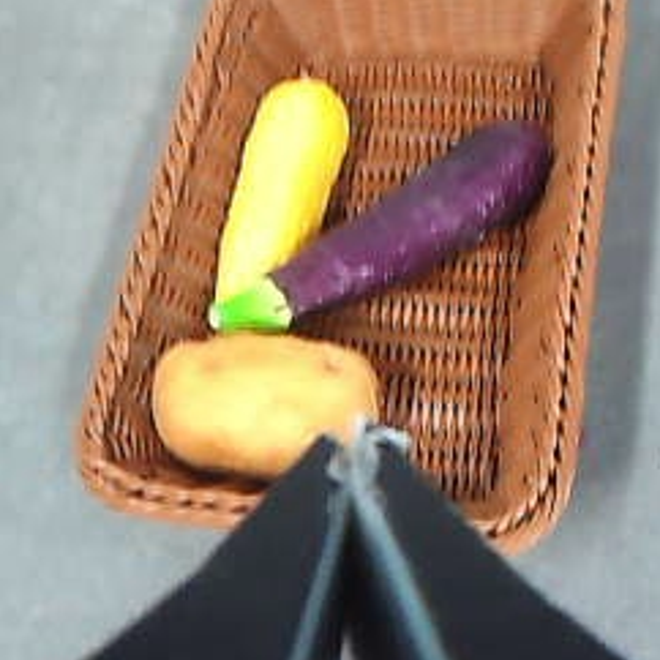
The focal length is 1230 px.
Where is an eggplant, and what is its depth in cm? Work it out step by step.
Location: (486, 181)
Opposite edges: (264, 329), (547, 139)
Size in pixels = √((547 − 264)² + (329 − 139)²) = 341 px
Real size ≈ 15.3 cm
Depth = focal length × real size ÷ size in pixels = 1230 × 15.3 ÷ 341 = 55.2 cm
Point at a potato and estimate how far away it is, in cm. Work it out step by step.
Location: (244, 405)
Opposite edges: (154, 405), (377, 405)
Size in pixels = 377 − 154 = 223 px
Real size ≈ 8.9 cm
Depth = focal length × real size ÷ size in pixels = 1230 × 8.9 ÷ 223 = 49.1 cm
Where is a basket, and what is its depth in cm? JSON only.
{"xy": [443, 36], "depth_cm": 60.7}
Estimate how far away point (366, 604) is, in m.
0.110
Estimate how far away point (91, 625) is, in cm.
51.0
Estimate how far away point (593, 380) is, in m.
0.528
